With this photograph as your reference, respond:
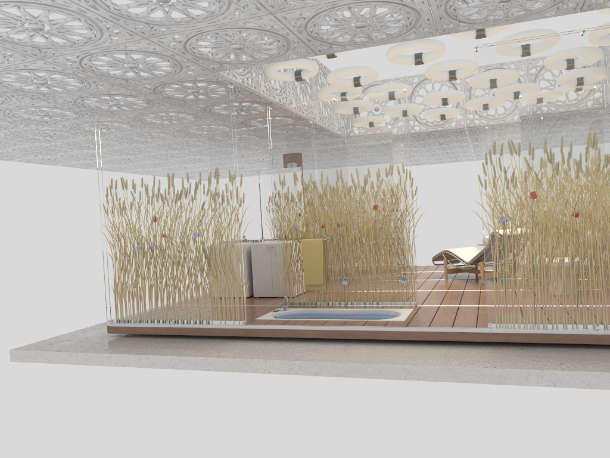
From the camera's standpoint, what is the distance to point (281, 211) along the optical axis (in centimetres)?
686

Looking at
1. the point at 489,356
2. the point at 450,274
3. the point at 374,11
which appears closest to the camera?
the point at 489,356

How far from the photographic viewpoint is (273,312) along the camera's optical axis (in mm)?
6389

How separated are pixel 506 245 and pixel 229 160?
2.93 meters

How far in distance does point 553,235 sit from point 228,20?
336 centimetres

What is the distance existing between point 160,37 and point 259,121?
4149 millimetres

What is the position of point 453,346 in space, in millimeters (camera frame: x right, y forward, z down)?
(1406, 4998, 1107)

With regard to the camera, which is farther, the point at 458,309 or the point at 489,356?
the point at 458,309

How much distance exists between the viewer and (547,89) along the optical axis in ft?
15.3

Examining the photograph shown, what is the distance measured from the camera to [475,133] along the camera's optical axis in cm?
1164

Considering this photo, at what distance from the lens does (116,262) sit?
20.4 ft

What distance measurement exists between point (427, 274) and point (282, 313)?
4.06m

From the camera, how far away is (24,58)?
505cm

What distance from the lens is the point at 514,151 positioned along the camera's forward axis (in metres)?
4.75

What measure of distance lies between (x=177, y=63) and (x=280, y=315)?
310 centimetres

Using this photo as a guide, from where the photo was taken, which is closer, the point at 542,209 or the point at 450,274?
the point at 542,209

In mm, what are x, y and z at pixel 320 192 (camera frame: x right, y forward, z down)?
(200, 6677, -455)

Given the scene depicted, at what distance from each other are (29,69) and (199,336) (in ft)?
11.0

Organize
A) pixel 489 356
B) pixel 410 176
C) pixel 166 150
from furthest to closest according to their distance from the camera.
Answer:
pixel 410 176 > pixel 166 150 > pixel 489 356

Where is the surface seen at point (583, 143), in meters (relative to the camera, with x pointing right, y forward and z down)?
(2.41, 4.57, -0.74)

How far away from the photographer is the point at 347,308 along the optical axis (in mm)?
6385

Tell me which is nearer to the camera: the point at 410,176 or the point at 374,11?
the point at 374,11

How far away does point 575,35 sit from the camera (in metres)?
4.56
